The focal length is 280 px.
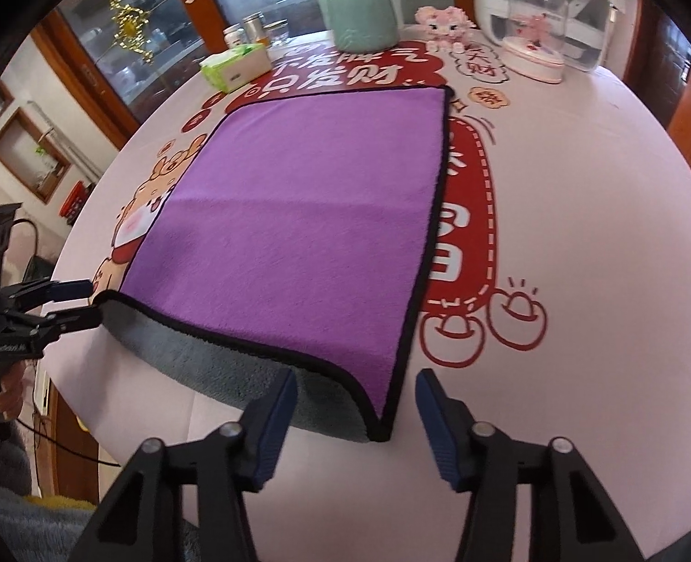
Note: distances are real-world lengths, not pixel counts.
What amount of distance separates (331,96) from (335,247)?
8.71 inches

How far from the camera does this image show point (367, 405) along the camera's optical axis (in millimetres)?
119

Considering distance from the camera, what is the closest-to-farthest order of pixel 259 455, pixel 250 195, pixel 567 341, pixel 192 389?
1. pixel 259 455
2. pixel 567 341
3. pixel 192 389
4. pixel 250 195

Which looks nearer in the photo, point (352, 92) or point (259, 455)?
point (259, 455)

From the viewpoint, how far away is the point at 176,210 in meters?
0.259

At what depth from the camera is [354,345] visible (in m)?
0.161

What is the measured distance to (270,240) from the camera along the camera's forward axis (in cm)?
20.7

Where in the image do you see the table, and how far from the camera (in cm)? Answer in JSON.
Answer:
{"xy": [585, 215], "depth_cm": 16.6}

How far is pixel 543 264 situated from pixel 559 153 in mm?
144

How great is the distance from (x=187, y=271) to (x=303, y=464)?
178 mm

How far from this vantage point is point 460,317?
158mm

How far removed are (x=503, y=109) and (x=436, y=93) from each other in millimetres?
78

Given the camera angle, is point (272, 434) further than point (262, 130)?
No

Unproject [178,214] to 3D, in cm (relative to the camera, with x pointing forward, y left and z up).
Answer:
(25.4, 17.7, 7.3)

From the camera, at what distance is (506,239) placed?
0.173 m

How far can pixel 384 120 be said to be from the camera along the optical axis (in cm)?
24.5

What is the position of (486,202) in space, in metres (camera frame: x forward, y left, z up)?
(0.188, -0.105, 0.061)

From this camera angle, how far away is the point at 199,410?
16.6 cm
